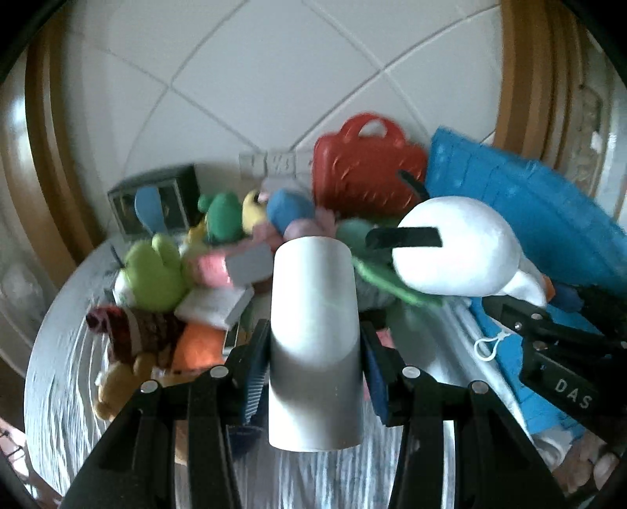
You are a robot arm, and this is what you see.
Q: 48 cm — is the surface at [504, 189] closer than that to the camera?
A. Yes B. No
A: A.
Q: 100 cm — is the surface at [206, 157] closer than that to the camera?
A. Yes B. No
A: A.
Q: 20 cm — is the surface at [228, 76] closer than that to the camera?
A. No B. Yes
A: A.
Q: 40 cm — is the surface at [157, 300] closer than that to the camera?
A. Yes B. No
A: A.
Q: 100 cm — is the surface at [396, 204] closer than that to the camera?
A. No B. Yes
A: B.
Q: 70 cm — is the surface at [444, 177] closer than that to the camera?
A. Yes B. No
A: A.
